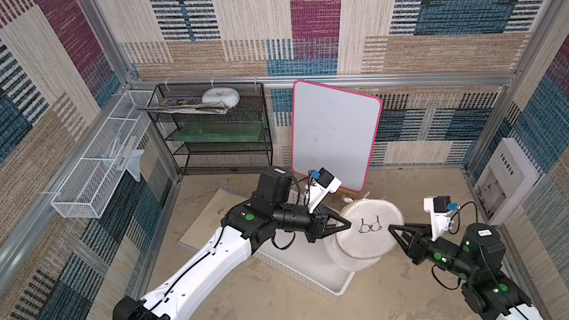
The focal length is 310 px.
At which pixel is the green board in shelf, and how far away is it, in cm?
(187, 132), 100.5 cm
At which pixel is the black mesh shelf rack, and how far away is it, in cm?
(210, 131), 99.8 cm
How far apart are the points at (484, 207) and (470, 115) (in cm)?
33.5
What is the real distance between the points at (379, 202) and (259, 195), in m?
0.267
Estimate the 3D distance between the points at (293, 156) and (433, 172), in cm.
56.7
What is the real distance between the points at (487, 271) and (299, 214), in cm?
37.0
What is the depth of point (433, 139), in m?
1.177
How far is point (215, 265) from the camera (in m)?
0.486
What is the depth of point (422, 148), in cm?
120.7
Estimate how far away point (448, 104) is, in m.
1.057
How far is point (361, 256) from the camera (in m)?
0.735
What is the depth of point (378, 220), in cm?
70.5
